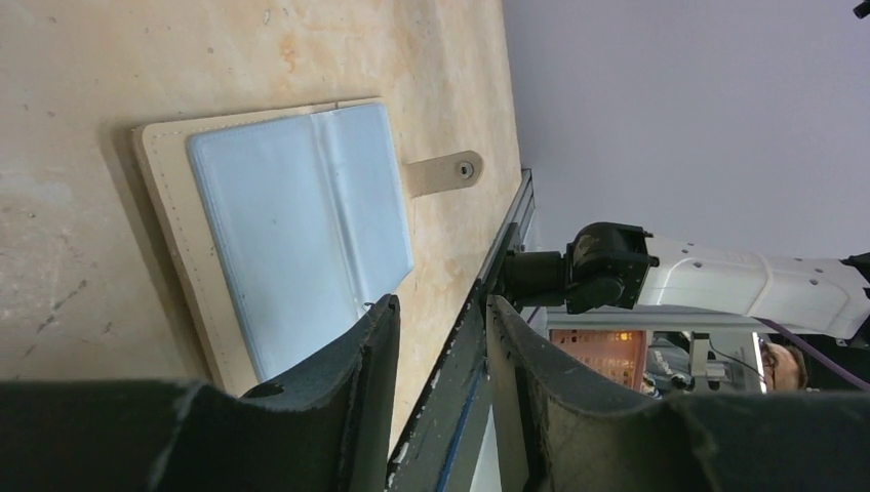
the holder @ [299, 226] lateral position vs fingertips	2.1 inches to the left
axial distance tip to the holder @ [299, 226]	1.2 inches
